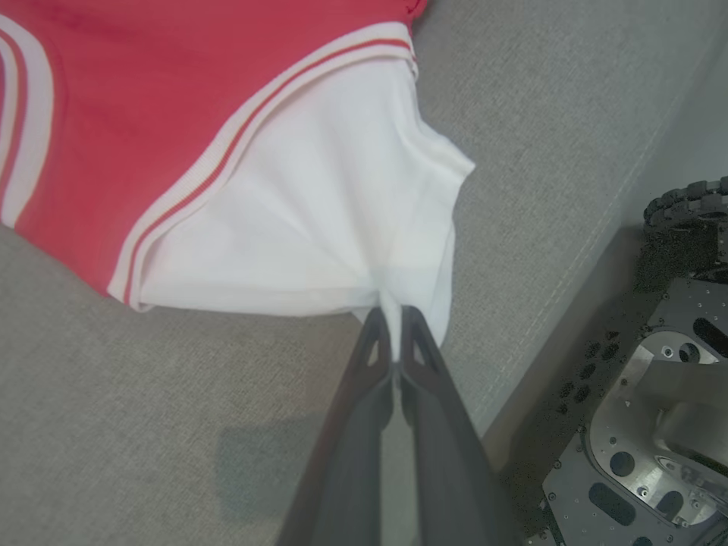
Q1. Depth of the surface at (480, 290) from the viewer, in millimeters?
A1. 186 mm

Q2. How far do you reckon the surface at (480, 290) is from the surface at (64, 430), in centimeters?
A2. 19.6 cm

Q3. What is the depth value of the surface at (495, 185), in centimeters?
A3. 18.9 cm

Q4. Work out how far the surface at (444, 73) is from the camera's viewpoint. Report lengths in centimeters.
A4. 18.9 cm

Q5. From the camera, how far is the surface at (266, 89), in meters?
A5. 0.159 m

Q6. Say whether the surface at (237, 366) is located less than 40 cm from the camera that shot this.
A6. yes

